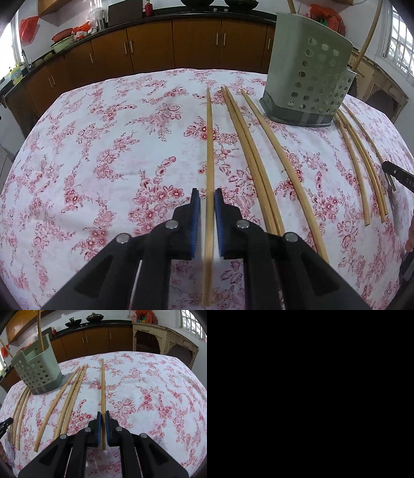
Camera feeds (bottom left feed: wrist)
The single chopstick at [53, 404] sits 15.5 cm from the camera.
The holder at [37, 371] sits 14.1 cm from the camera.
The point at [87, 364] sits 24.7 cm from the camera.
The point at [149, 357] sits 27.2 cm from the camera.
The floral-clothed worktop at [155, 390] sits 15.7 cm from the camera.
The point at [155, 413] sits 12.1 cm from the camera.
